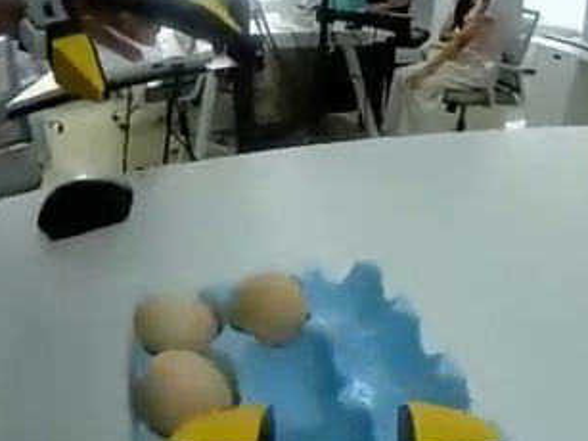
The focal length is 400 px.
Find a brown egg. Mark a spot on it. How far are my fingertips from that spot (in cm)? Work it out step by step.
Where the fingertips would meet: at (370, 382), depth ≈ 12.8 cm
Brown egg: at (269, 309), depth ≈ 19.1 cm
Ahead = object depth - fingertip depth = 19.1 - 12.8 = 6.3 cm
Right of the fingertips ≈ -4.4 cm
Down from the fingertips ≈ -1.1 cm
Total distance = √(ahead² + right² + down²) = √(6.3² + (-4.4)² + (-1.1)²) = 7.8 cm
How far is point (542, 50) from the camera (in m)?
2.62
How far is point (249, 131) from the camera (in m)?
0.66
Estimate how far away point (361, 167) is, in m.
0.45
